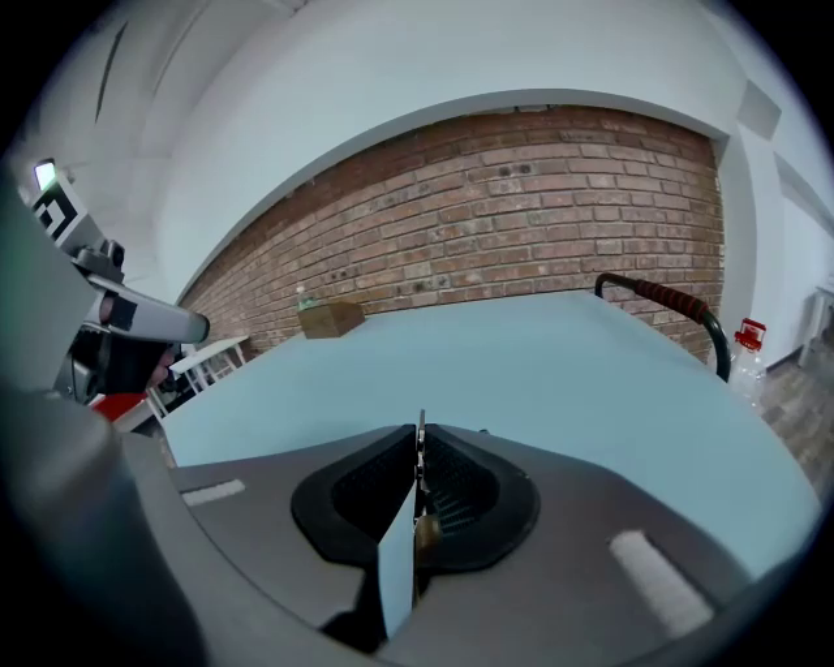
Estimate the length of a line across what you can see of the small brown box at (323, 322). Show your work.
True size ≈ 24.4 cm
Endpoints: (301, 328), (363, 312)
Size in pixels = sqrt((363 - 301)^2 + (328 - 312)^2) = 64 px
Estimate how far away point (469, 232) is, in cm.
62.9
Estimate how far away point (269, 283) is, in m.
0.995
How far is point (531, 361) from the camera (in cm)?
29.8
